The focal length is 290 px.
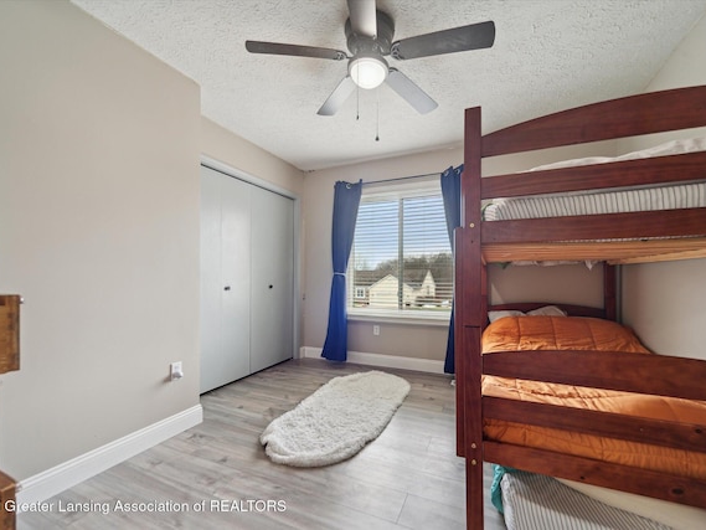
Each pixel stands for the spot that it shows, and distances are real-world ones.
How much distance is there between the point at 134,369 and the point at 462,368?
1827 millimetres

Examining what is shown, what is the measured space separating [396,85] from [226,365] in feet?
8.81

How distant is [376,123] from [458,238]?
6.30 feet

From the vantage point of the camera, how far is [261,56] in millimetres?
1790

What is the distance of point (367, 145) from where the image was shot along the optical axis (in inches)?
118

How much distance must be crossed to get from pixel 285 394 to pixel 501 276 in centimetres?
227

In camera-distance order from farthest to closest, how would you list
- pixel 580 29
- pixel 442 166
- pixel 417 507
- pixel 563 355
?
pixel 442 166, pixel 580 29, pixel 417 507, pixel 563 355

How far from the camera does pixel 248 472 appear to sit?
1533mm

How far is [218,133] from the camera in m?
2.59

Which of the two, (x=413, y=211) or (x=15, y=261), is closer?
(x=15, y=261)

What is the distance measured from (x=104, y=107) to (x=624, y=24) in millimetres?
2811

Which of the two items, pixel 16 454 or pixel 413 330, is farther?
pixel 413 330

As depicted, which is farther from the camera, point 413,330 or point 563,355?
point 413,330

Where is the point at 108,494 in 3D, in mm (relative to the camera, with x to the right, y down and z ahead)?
(-1147, 1081, 1397)

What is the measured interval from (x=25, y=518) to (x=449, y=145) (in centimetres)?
372

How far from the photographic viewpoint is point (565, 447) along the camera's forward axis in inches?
35.4

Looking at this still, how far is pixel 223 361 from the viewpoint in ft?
8.96

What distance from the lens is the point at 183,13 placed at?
4.95 ft

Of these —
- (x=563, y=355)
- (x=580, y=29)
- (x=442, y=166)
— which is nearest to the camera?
(x=563, y=355)

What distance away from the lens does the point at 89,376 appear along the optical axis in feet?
5.05

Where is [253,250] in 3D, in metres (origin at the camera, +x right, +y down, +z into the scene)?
(-1.04, -0.16, 3.07)

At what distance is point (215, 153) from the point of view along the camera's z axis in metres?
2.55

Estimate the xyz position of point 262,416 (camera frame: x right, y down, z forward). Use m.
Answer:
(-0.66, 1.11, 2.13)
